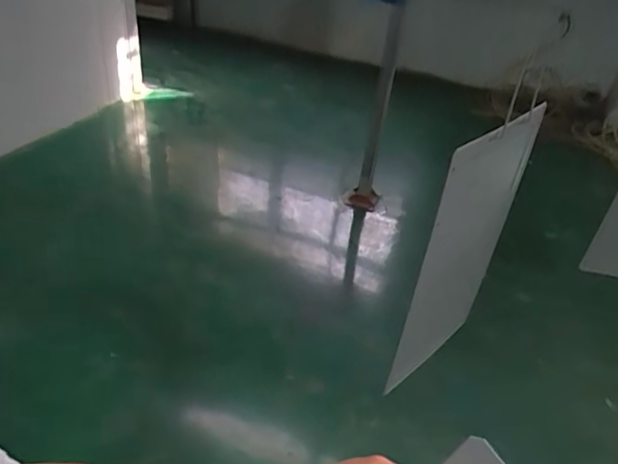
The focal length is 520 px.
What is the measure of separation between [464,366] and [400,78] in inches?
51.05

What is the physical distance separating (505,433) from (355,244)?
108.6cm

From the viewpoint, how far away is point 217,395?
6.594ft

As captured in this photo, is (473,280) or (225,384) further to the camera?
(225,384)

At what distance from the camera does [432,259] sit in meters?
0.860

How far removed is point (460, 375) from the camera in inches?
88.33

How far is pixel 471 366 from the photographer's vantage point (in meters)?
2.257

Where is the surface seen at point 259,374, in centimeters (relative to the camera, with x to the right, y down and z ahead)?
(-19.1, 54.9, 199.5)

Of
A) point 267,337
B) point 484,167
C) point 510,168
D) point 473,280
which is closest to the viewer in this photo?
point 484,167

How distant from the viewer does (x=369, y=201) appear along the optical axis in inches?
102.53

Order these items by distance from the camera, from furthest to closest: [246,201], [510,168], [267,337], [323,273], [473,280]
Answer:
[246,201], [323,273], [267,337], [473,280], [510,168]

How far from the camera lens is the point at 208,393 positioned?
201.0 cm

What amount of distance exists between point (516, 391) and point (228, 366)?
126.6 cm

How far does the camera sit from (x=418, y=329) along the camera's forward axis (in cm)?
95.4

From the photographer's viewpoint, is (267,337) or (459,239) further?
(267,337)

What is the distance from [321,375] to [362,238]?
2.885 feet

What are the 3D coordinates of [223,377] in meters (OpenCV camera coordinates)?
(-0.330, 0.558, 1.992)

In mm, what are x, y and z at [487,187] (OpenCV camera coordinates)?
(296, -73, 857)

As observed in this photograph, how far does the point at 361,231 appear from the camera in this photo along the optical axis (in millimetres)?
2631

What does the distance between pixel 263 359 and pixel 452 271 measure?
3.999 feet

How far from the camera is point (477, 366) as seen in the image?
2.258 meters

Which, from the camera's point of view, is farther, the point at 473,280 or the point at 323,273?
the point at 323,273

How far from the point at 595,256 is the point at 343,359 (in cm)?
95.3
